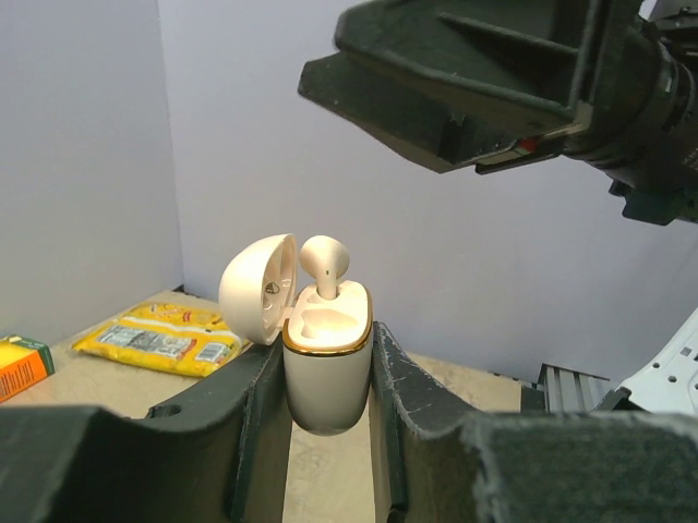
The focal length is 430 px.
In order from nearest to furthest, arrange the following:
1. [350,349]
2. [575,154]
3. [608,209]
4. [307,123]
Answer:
1. [350,349]
2. [575,154]
3. [608,209]
4. [307,123]

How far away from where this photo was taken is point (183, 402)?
7.8cm

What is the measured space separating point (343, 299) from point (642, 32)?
0.169m

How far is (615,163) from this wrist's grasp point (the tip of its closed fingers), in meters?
0.156

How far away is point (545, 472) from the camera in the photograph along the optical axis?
31 mm

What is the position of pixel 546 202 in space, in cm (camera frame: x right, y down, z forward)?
(27.6, -9.1, 61.2)

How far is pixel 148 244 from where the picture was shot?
815 millimetres

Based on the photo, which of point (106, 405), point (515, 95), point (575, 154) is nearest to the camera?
point (515, 95)

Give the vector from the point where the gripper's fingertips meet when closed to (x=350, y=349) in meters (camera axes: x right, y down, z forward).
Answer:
(0.007, -0.003, -0.042)

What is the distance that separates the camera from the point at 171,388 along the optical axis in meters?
0.589

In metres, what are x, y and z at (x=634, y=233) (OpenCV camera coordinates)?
(0.388, -0.044, 0.587)

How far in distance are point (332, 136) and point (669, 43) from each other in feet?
1.789

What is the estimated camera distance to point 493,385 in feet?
2.130

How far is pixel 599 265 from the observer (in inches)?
24.21

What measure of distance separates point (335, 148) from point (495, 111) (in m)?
0.589

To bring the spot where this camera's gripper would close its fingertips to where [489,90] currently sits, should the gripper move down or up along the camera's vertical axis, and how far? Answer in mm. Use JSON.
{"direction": "up", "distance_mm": 80}

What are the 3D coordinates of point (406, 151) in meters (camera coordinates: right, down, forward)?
(0.023, -0.051, 0.192)

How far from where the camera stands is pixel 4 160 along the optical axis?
1.835 ft

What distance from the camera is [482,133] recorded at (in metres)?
0.181

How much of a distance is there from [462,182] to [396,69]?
1.773ft

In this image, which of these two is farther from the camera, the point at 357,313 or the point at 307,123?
the point at 307,123

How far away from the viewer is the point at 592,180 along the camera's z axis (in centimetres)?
58.2

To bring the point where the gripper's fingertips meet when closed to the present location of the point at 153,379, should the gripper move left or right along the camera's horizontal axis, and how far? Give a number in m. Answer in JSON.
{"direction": "left", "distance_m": 0.282}

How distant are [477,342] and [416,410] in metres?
0.680

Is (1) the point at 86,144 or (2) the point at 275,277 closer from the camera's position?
(2) the point at 275,277

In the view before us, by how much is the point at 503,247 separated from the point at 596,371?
0.246 meters
